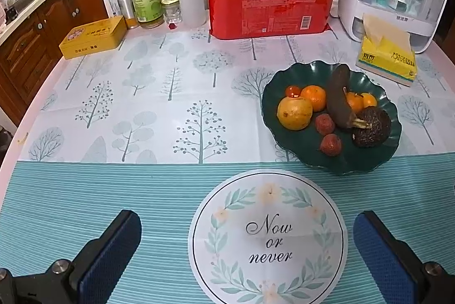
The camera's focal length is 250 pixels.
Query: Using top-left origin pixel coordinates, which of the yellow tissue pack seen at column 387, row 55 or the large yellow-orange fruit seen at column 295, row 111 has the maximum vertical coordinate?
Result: the large yellow-orange fruit
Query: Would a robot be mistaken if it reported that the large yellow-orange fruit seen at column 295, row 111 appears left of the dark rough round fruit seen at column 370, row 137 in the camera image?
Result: no
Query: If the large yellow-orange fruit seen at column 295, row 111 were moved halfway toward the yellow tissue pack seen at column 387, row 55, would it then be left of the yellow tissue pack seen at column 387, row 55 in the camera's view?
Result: yes
